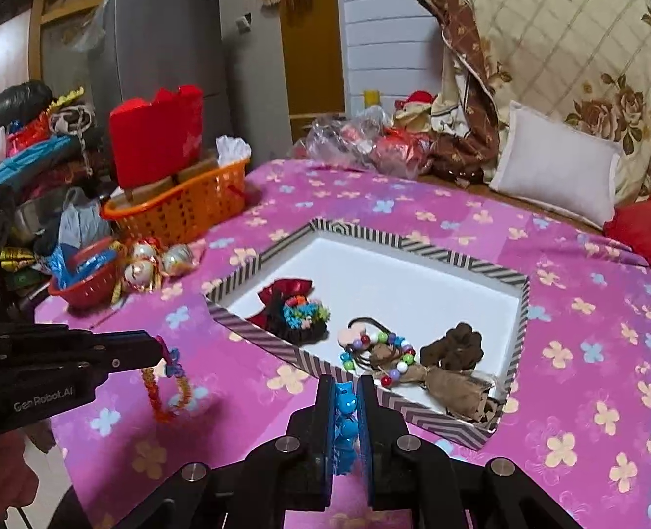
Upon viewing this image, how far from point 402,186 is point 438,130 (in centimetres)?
33.6

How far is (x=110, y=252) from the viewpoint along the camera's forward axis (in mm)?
396

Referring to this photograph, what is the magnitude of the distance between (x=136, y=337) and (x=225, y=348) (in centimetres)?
15.7

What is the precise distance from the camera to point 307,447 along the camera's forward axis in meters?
0.068

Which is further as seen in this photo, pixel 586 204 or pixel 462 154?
pixel 462 154

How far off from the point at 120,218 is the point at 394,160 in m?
0.736

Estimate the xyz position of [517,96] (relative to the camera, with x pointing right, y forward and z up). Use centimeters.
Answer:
(63.4, 76.6, 60.7)

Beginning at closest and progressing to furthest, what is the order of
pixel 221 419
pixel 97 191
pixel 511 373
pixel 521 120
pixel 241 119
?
pixel 511 373, pixel 221 419, pixel 521 120, pixel 97 191, pixel 241 119

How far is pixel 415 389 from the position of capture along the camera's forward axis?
243 mm

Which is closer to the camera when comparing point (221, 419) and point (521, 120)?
point (221, 419)

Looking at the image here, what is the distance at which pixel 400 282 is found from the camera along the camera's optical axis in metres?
0.378

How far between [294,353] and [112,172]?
1.403 metres

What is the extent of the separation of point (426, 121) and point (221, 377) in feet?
3.316

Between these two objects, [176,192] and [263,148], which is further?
[263,148]

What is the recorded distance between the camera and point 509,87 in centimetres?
75.8

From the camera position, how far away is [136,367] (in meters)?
0.151

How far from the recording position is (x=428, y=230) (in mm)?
507

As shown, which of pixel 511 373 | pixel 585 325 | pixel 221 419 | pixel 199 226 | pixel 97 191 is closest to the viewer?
pixel 511 373

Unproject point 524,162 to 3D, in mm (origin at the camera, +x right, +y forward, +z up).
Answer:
(588, 737, 334)

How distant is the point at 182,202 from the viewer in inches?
20.33

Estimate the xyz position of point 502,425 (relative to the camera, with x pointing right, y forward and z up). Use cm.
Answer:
(15.2, 19.9, -13.3)

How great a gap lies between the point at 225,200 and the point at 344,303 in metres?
0.384

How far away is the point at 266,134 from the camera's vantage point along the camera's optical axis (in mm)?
1563
